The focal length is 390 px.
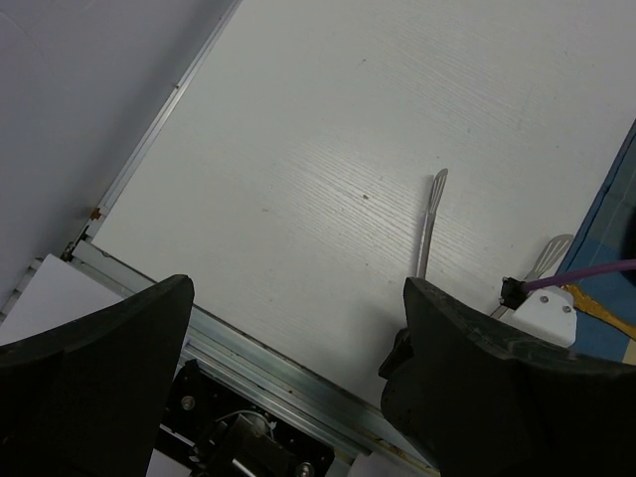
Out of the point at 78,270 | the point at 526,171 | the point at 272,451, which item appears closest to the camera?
the point at 272,451

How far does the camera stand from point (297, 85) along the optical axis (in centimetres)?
47.3

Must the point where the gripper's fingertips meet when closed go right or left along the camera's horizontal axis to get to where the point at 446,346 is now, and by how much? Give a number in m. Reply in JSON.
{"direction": "right", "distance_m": 0.043}

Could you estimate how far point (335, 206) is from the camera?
0.46 m

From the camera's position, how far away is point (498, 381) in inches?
3.08

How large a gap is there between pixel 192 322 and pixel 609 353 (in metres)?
0.49

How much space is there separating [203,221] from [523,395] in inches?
16.70

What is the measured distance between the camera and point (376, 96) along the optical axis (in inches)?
18.67

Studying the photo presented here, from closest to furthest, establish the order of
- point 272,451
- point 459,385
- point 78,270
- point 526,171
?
point 459,385 < point 272,451 < point 78,270 < point 526,171

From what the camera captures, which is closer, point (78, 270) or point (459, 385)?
point (459, 385)

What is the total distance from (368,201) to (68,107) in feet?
1.06

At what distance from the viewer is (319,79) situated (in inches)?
18.66

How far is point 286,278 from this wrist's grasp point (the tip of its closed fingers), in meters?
0.31

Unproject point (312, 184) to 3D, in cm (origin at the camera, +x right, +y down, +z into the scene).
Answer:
(0.2, -6.9, 46.3)

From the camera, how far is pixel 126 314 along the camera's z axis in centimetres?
10.0

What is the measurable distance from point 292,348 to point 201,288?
0.13 meters

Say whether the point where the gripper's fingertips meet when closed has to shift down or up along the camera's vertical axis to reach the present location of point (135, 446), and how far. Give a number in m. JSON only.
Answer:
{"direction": "down", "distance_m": 0.038}

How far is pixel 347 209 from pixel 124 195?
0.866 feet

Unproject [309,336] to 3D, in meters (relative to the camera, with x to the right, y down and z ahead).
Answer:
(-0.001, 0.108, 0.449)

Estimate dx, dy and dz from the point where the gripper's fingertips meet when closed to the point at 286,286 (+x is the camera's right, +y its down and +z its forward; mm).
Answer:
(-22, 35, 304)

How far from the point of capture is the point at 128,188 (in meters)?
0.46

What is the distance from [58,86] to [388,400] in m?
0.38

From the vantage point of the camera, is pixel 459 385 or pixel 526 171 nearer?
pixel 459 385

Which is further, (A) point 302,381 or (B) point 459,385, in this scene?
(A) point 302,381

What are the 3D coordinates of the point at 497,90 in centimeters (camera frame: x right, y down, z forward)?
(23.2, -18.8, 48.0)

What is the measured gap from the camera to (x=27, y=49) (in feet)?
0.99

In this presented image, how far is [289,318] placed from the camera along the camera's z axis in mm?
450
